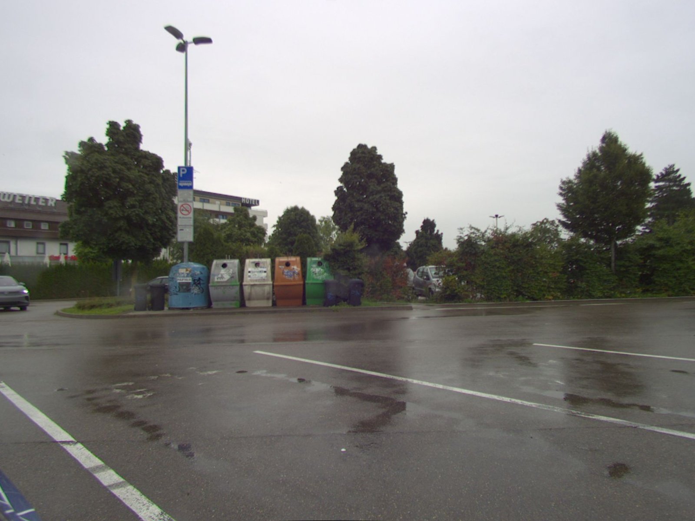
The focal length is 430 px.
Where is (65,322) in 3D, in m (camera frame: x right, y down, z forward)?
(-8.85, 1.89, 13.33)

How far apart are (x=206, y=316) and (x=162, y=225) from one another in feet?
20.8

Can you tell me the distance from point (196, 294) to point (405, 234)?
9.82m

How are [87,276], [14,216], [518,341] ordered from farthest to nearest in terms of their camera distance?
[14,216], [87,276], [518,341]

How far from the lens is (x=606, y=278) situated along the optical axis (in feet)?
55.8

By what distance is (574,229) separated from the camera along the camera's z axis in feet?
60.4

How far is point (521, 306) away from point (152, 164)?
52.9 ft

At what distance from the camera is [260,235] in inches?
1254

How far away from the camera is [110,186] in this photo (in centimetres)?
1653

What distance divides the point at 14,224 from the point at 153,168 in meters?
47.3

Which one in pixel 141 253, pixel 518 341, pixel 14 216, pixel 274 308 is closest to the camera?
pixel 274 308

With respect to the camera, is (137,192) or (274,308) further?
(137,192)

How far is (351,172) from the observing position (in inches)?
766

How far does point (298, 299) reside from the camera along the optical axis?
15.2 metres

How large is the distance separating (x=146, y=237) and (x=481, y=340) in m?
13.7

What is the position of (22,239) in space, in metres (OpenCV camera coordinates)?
(-39.97, -2.53, 52.00)

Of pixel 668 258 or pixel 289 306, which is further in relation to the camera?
pixel 668 258

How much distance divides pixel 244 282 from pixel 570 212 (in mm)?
13567

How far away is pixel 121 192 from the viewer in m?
16.7

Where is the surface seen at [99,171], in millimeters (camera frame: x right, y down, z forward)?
(-9397, -3277, 16101)

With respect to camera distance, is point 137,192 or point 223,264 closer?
point 223,264

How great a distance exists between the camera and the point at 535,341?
16.7m

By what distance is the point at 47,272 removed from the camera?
34925 millimetres
